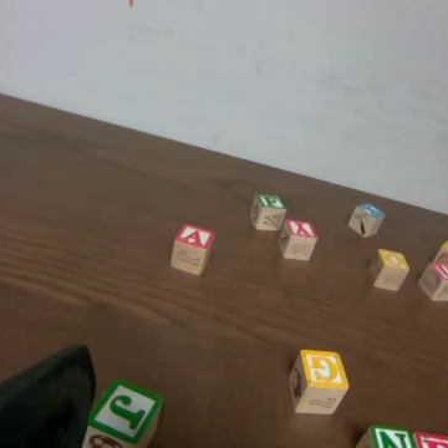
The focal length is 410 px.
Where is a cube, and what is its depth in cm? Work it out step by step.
Position in the image: (319, 380)
Opposite edges: (318, 351), (318, 413)
Span in pixels = 413 - 351 = 62 px
Physical span ~ 4.2 cm
Depth = focal length * physical span / span in pixels = 410 * 4.2 / 62 = 27.8 cm
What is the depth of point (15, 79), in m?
0.56
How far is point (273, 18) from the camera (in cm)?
52.4
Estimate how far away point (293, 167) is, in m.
0.63
